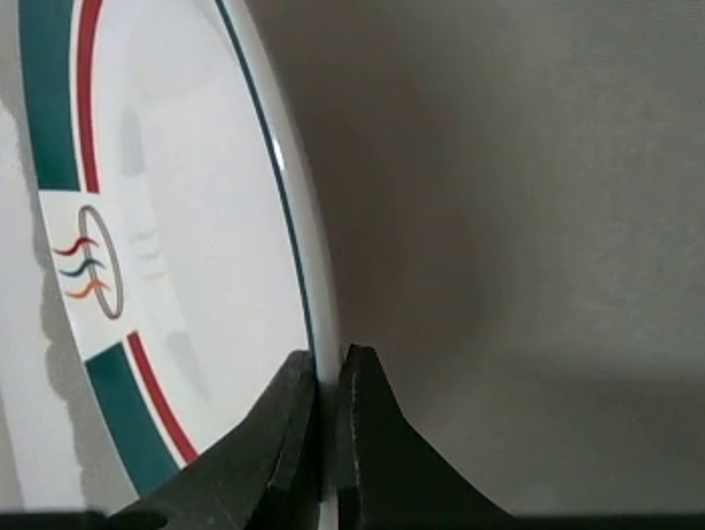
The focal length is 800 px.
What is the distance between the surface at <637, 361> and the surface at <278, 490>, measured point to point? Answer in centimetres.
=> 8.6
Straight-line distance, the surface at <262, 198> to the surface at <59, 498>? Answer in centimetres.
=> 47.0
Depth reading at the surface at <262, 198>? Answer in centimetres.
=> 19.6
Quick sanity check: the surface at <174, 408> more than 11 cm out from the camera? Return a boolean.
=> True
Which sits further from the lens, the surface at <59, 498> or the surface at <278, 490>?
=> surface at <59, 498>
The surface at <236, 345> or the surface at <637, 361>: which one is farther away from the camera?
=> surface at <236, 345>
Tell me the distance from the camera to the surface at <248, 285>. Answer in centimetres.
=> 21.3
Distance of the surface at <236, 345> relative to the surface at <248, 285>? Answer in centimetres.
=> 2.2
